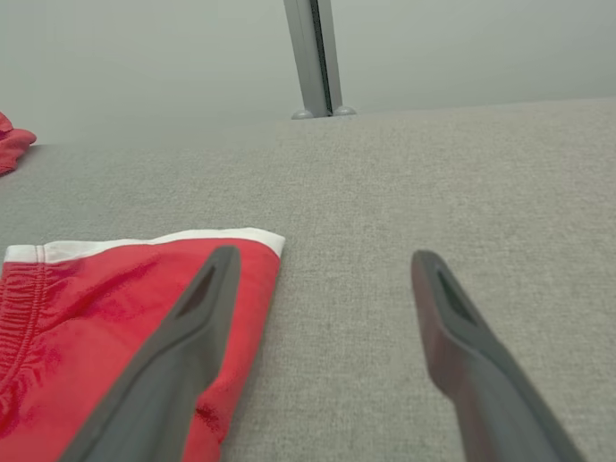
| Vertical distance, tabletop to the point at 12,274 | 44 mm |
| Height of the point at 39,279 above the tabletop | 40 mm |
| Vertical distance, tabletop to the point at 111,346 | 29 mm |
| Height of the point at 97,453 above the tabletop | 121 mm |
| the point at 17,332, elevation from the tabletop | 32 mm |
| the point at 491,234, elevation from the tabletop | 0 mm |
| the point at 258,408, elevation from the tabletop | 0 mm |
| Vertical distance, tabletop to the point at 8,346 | 32 mm |
